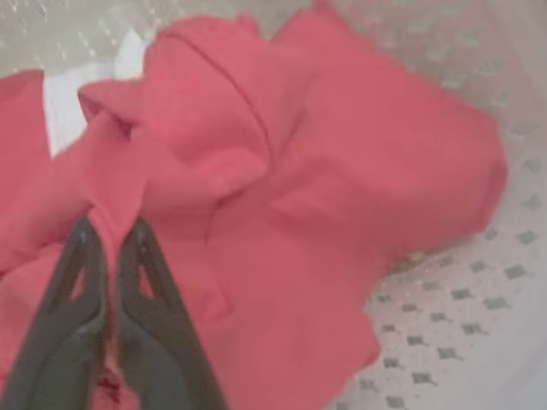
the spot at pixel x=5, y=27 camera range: 7.9 in
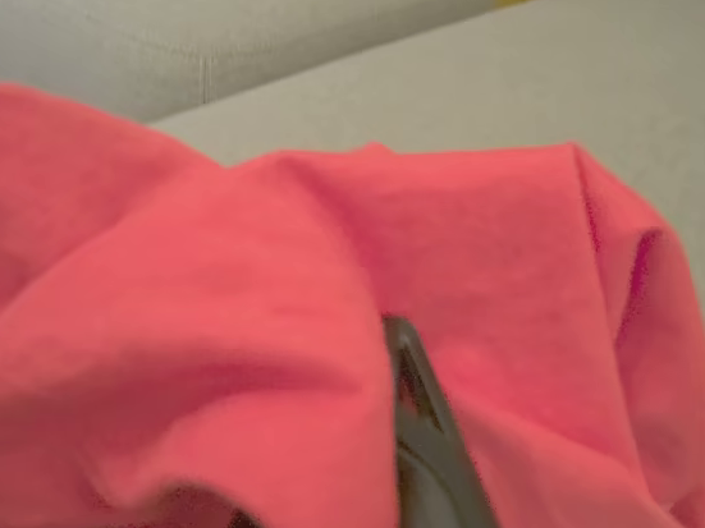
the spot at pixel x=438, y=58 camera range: 19.8 in
